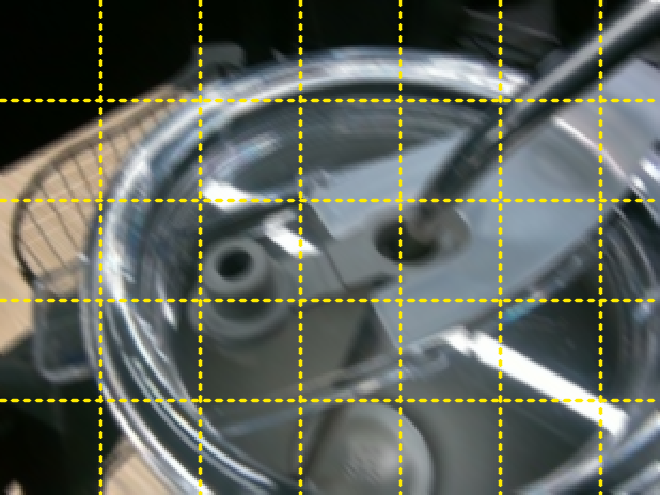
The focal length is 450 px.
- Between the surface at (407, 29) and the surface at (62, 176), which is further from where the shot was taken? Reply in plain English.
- Of the surface at (62, 176) and the surface at (407, 29), the one sitting further away is the surface at (407, 29).
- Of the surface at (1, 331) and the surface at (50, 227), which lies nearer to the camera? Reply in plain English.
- Between the surface at (1, 331) and the surface at (50, 227), the one closer to the camera is the surface at (1, 331).
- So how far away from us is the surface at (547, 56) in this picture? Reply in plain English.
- As far as I can tell, the surface at (547, 56) is 6.6 ft from the camera.
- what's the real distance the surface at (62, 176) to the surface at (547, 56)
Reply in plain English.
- The estimated distance from the surface at (547, 56) to the surface at (62, 176) is 7.1 ft.
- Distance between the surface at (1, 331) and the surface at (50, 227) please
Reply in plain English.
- As the crow flies, the surface at (1, 331) to the surface at (50, 227) is 0.4 ft.
